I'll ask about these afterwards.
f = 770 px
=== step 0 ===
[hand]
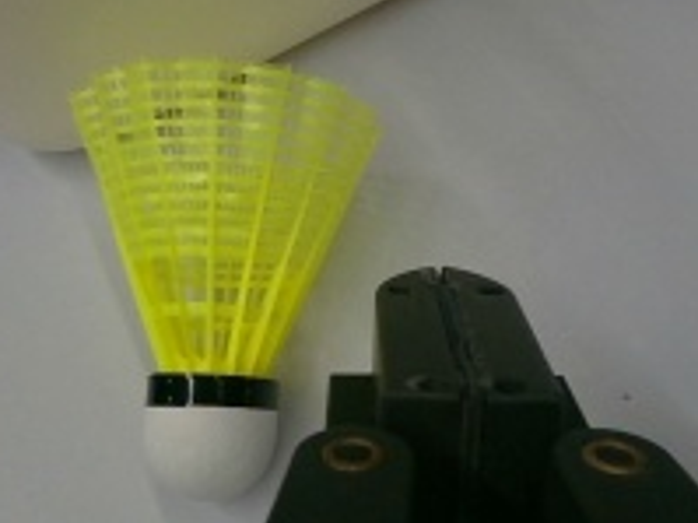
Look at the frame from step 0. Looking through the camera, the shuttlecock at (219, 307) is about 5.8 in away.
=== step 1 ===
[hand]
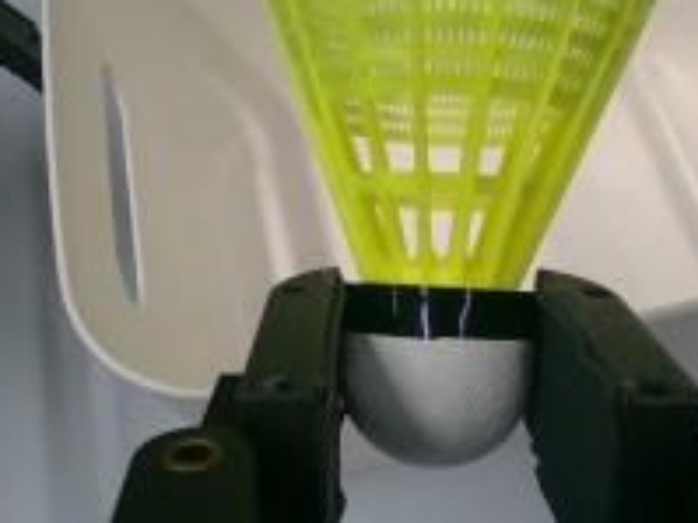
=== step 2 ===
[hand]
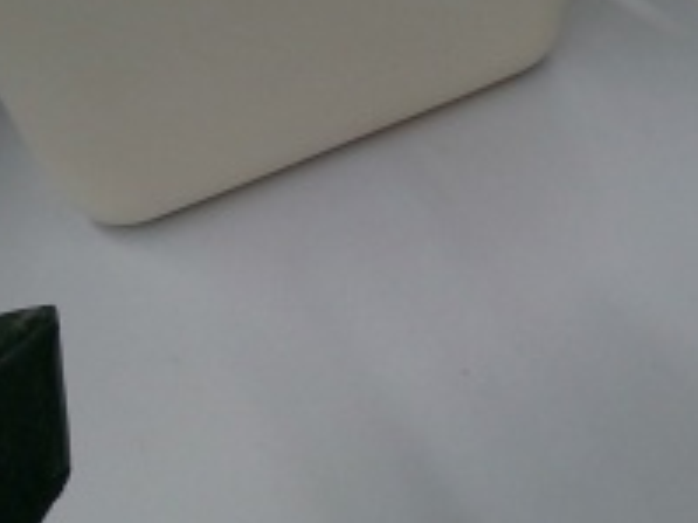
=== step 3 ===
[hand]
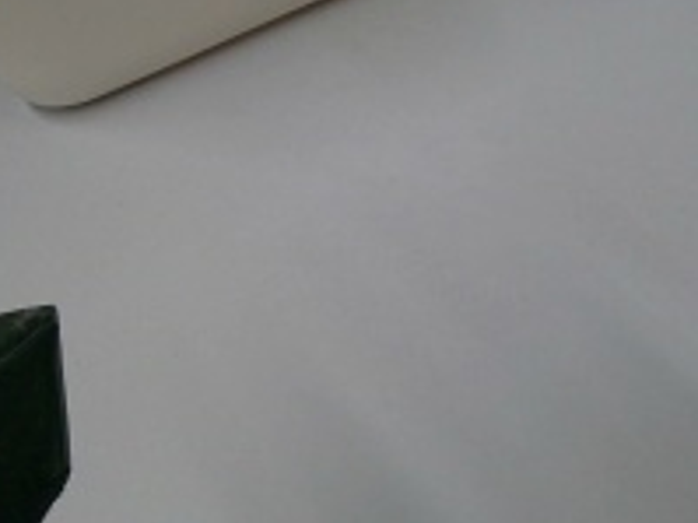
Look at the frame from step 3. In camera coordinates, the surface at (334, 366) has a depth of 9.1 in.
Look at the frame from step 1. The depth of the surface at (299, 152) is 13.6 in.
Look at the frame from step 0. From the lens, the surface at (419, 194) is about 7.4 in away.
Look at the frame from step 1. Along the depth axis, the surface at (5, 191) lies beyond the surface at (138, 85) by 3.3 in.
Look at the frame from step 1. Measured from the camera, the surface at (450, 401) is 3.5 in away.
